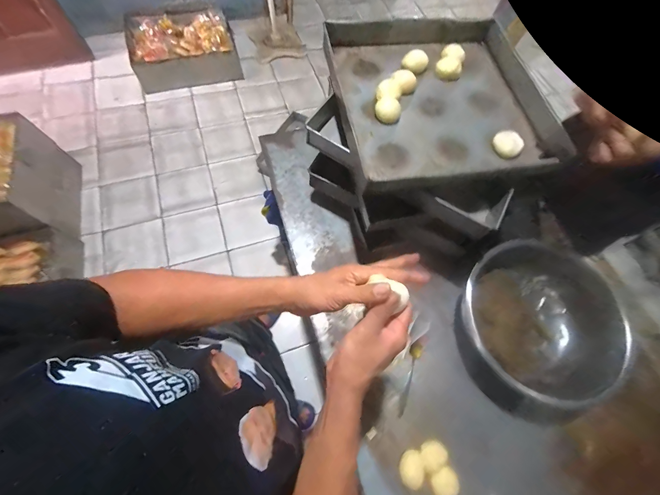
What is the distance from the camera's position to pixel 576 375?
627mm

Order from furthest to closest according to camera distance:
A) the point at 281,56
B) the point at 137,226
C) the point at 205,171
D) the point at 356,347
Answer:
1. the point at 281,56
2. the point at 205,171
3. the point at 137,226
4. the point at 356,347

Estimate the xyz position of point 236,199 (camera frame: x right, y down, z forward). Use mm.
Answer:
(-573, -294, 1701)

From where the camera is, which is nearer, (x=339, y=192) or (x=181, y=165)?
(x=339, y=192)

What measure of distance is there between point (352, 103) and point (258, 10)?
92.56 inches

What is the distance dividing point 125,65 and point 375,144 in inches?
92.81

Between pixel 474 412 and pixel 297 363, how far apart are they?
88.6cm

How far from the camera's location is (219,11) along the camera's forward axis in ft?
7.164

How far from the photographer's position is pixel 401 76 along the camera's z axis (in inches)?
25.80

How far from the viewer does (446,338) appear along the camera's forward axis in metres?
0.702

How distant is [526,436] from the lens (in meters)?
0.612

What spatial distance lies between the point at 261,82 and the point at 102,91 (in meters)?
1.090

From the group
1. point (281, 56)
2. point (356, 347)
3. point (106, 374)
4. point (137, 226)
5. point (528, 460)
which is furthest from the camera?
point (281, 56)

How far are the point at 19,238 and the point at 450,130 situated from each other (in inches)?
72.11

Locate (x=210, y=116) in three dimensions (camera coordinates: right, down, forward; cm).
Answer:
(-83.4, -91.2, 193.3)

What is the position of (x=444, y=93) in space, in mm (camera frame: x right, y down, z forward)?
(281, -380, 682)

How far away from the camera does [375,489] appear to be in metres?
0.631

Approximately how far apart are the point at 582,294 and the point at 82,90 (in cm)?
280.5

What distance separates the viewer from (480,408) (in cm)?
64.3

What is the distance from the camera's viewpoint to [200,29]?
6.666 ft

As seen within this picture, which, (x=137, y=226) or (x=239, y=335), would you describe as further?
(x=137, y=226)

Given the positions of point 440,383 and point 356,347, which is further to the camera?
point 440,383

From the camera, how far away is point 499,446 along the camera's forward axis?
0.612 metres
